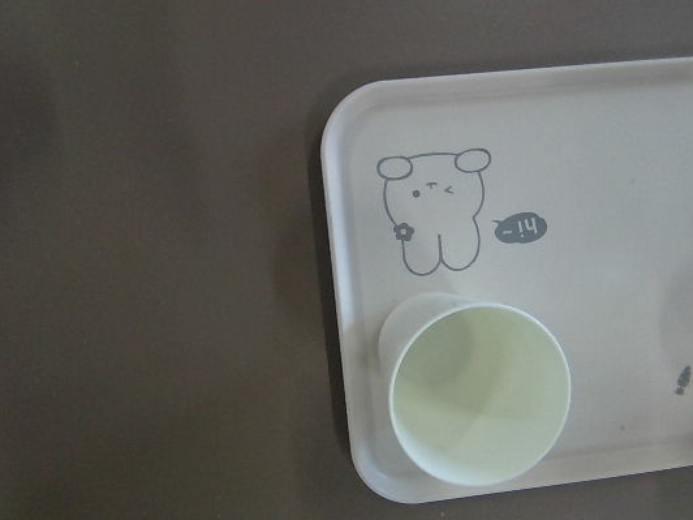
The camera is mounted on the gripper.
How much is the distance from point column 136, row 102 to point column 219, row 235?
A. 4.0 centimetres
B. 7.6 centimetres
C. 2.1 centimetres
B

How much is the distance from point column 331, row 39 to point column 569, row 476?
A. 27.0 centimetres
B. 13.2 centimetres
A

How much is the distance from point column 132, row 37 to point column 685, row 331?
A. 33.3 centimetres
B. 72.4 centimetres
A

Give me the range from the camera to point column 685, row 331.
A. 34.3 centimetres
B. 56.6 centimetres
A

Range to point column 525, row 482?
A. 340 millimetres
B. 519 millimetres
A

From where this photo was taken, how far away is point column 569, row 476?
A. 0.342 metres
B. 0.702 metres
A

